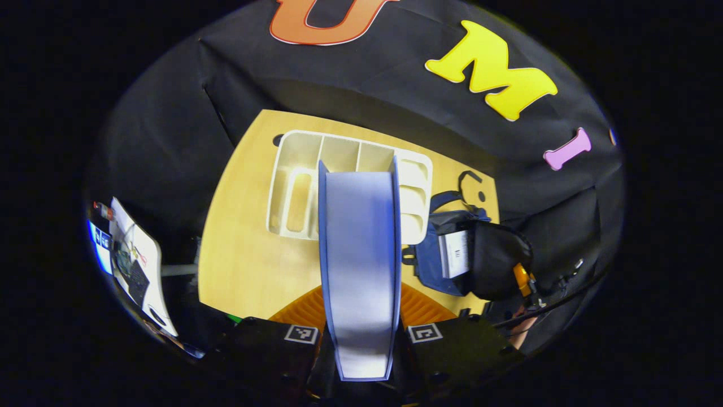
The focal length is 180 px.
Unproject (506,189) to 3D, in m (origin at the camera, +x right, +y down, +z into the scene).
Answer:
(0.653, -0.082, 0.603)

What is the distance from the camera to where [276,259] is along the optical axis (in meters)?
0.41

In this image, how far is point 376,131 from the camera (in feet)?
1.95

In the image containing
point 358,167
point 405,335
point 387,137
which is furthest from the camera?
point 387,137

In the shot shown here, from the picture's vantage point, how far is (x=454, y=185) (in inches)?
25.45

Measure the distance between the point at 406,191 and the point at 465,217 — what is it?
28.1cm

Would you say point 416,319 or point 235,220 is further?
point 235,220

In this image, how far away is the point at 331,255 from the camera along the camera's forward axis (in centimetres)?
9.1

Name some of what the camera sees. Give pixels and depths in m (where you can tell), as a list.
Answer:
- screen (101, 249)
- blue schoolbag (431, 263): 0.506 m
- white book (454, 255): 0.505 m
- wooden table (237, 265): 0.367 m
- blue-covered book (358, 265): 0.091 m
- white bookshelf (293, 186): 0.465 m

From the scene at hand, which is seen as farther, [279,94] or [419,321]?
[279,94]

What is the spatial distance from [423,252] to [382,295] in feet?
1.52

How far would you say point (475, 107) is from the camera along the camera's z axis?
36.6 centimetres

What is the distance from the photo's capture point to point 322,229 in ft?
0.30

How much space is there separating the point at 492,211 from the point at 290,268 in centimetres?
86.8

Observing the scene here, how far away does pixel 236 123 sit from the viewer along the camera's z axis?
577 mm

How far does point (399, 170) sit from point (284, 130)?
1.310ft

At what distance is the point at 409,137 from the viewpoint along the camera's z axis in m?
0.59

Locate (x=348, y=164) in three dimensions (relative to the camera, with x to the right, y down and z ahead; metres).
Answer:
(-0.030, -0.116, 0.436)
